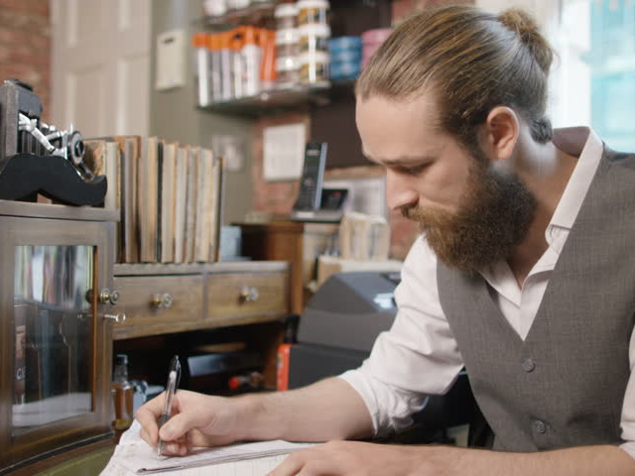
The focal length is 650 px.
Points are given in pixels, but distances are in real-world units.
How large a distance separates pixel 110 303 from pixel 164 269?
29cm

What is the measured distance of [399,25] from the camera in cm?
101

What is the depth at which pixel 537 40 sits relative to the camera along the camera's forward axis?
3.33 feet

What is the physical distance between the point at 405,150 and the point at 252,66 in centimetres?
159

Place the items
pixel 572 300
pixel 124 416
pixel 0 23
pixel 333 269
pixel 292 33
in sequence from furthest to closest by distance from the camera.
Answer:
1. pixel 0 23
2. pixel 292 33
3. pixel 333 269
4. pixel 124 416
5. pixel 572 300

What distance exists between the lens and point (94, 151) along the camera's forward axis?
1.27 meters

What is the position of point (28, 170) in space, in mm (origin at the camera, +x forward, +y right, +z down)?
(1006, -441, -104)

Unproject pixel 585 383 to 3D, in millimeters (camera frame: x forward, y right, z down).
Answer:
(883, 374, 202)

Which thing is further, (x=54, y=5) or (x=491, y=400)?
(x=54, y=5)

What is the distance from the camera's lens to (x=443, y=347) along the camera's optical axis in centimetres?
112

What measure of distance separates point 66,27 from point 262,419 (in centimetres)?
290

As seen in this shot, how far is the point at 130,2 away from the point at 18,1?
28.8 inches

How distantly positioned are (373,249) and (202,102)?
3.41 ft

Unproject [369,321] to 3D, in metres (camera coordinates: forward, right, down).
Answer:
(1.40, 0.11, 0.18)

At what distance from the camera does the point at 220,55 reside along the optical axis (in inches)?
99.0

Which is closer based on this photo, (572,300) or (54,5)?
(572,300)

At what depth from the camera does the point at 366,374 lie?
3.68 feet

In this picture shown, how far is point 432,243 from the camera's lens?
1006 millimetres

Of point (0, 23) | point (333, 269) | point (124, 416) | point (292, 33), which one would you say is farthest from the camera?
point (0, 23)

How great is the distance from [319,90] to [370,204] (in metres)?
0.44

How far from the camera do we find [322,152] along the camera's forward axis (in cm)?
201

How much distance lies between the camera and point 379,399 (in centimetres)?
108
